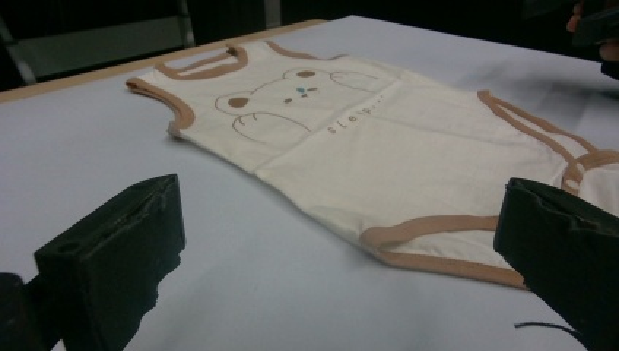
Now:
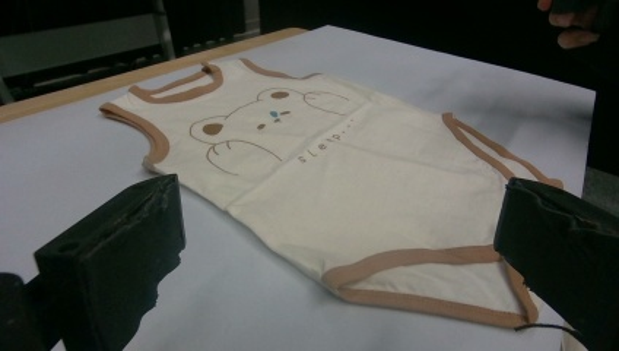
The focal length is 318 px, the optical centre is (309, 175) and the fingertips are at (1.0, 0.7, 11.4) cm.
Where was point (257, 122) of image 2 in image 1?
[284, 96]
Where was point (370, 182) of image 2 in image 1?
[405, 151]
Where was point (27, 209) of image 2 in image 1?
[52, 172]
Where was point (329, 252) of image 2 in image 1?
[365, 214]
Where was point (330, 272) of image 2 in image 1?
[369, 231]
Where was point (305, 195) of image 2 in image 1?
[337, 162]
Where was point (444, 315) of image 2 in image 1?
[498, 282]
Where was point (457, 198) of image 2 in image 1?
[502, 168]
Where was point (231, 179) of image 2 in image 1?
[258, 146]
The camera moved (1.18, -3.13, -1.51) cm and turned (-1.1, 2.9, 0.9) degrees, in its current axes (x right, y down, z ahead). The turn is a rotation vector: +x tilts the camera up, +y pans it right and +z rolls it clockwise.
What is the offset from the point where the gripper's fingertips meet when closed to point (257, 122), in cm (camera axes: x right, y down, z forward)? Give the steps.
In image 1: (284, 96)
Lens distortion: small
With the camera's turn undone = (284, 96) rotated by (1.1, -2.9, -0.9) degrees = (266, 90)
Disparity in y = 90 - 122 = -32 px
Pixels from centre = 90 - 175 = -85 px
Depth = (focal length * move down - pixels from centre * move ahead) / disparity = (318 * (-3.13) - (-85) * (-1.51)) / (-32) = (-995.34 - 128.35) / (-32) = -1123.69 / (-32) = 35.1 cm
Right of the camera = (x - centre x) * depth / focal length = (257 - 309) * 35.1 / 318 = -5.7 cm
Down from the camera = (y - centre y) * depth / focal length = (122 - 175) * 35.1 / 318 = -5.9 cm
From the fingertips = (right, down, depth) - fingertips = (-5.7, -5.9, 35.1) - (1.0, 0.7, 11.4) = (-6.7, -6.6, 23.7) cm
If I closed now, would that point be between the fingertips? no
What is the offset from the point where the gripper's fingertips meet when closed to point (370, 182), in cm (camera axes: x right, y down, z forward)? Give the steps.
In image 1: (405, 151)
Lens distortion: small
With the camera's turn undone = (405, 151) rotated by (1.1, -2.9, -0.9) degrees = (387, 144)
Disparity in y = 144 - 182 = -38 px
Pixels from centre = 144 - 175 = -31 px
Depth = (focal length * move down - pixels from centre * move ahead) / disparity = (318 * (-3.13) - (-31) * (-1.51)) / (-38) = (-995.34 - 46.81) / (-38) = -1042.15 / (-38) = 27.4 cm
Right of the camera = (x - centre x) * depth / focal length = (370 - 309) * 27.4 / 318 = 5.3 cm
Down from the camera = (y - centre y) * depth / focal length = (182 - 175) * 27.4 / 318 = 0.6 cm
From the fingertips = (right, down, depth) - fingertips = (5.3, 0.6, 27.4) - (1.0, 0.7, 11.4) = (4.3, -0.1, 16.0) cm
If I closed now, would that point be between the fingertips? no
